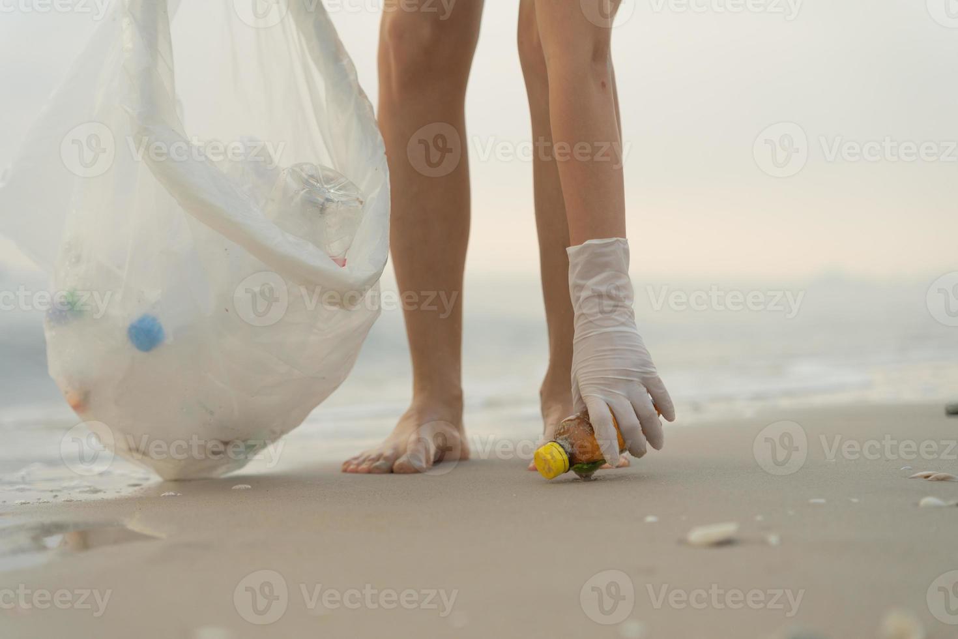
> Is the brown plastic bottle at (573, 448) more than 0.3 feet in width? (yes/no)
no
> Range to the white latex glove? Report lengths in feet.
4.2 feet
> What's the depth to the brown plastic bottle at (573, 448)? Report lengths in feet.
4.2 feet
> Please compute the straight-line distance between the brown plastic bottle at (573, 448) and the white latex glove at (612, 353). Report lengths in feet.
0.3 feet
